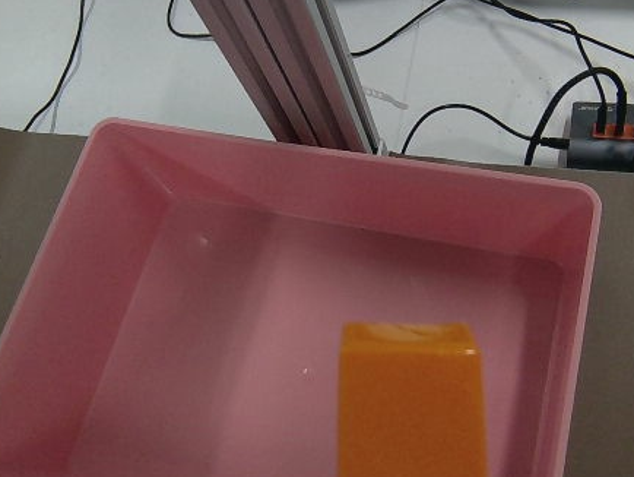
The distance between the camera and the spot at (69, 372) comes out to 46.7 cm.
As the crow flies, the spot at (621, 92) to the spot at (577, 246) is 20.0 cm.
Of the spot at (577, 246) and the spot at (414, 281), the camera is closer to the spot at (577, 246).
Looking at the spot at (463, 68) and the spot at (138, 280), the one further back is the spot at (463, 68).
